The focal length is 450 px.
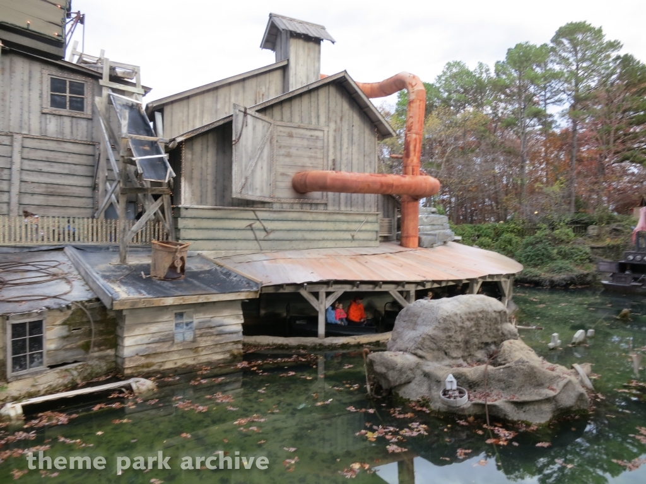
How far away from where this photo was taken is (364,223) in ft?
53.6

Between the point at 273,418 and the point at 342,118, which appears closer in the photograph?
the point at 273,418

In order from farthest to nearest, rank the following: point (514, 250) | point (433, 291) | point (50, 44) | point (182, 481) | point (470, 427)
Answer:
1. point (514, 250)
2. point (433, 291)
3. point (50, 44)
4. point (470, 427)
5. point (182, 481)

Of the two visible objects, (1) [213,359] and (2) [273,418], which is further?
(1) [213,359]

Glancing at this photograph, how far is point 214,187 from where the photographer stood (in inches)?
544

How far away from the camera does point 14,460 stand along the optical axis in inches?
233

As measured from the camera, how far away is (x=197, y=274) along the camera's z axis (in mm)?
11211

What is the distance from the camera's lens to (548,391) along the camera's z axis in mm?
7332

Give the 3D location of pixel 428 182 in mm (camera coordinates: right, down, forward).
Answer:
(3720, -2111, 16016)

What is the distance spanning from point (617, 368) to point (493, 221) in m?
29.3

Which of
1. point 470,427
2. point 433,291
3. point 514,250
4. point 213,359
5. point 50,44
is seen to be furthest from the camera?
point 514,250

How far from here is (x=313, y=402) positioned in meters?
8.34

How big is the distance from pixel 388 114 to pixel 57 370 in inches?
1345

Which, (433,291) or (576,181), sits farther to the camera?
(576,181)

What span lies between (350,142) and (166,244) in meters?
8.48

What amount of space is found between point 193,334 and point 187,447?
149 inches

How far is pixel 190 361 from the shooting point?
390 inches

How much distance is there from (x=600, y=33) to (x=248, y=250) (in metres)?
29.7

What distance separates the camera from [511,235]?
28359mm

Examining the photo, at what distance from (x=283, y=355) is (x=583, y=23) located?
104ft

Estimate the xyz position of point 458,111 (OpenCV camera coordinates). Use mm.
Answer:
(11528, -11100, 38344)

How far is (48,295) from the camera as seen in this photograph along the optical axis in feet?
28.7

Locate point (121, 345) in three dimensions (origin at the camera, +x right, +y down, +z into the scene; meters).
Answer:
(-4.09, 2.11, 9.18)
